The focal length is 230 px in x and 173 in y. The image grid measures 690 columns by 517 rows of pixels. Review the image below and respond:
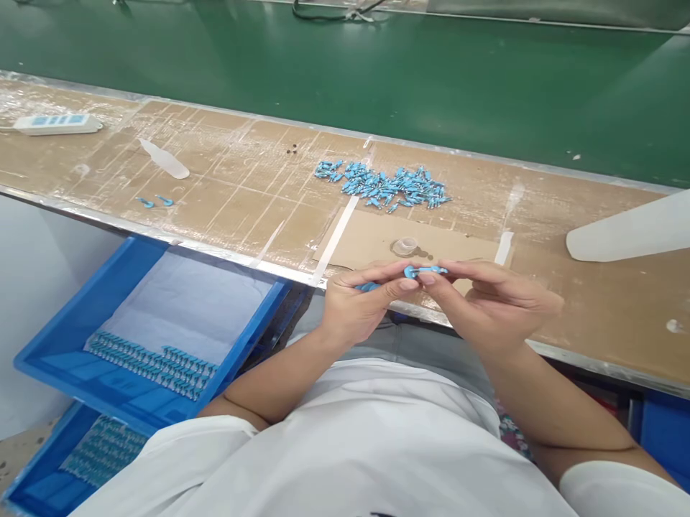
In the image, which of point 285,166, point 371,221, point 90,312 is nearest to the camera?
point 371,221

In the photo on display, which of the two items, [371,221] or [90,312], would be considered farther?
[90,312]

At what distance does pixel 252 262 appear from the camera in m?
0.382

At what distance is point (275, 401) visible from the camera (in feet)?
0.857

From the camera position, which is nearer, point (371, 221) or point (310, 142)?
point (371, 221)

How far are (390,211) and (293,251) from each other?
198 mm

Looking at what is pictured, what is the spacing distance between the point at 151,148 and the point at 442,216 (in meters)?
0.533

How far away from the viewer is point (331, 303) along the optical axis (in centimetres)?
23.4

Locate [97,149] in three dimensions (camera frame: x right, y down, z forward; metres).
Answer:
(-0.557, -0.323, 0.450)

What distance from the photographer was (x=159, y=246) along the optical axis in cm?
58.5

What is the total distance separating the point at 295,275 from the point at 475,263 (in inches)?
10.57

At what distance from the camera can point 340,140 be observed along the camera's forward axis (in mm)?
470

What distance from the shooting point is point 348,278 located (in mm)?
232

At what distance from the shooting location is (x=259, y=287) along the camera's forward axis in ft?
1.929

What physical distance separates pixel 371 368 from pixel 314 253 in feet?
0.825

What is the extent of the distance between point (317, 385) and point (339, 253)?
25.3 centimetres

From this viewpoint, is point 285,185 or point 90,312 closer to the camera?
point 285,185

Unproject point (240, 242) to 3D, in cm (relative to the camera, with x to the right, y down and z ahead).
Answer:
(-19.1, -3.9, 39.4)

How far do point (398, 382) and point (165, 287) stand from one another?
63.6cm

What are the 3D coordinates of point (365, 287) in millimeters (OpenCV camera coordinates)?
(21, 40, 242)

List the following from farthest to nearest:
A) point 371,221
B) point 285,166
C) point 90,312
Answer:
1. point 90,312
2. point 285,166
3. point 371,221

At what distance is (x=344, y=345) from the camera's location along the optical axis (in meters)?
0.238

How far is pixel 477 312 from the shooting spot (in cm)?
19.3
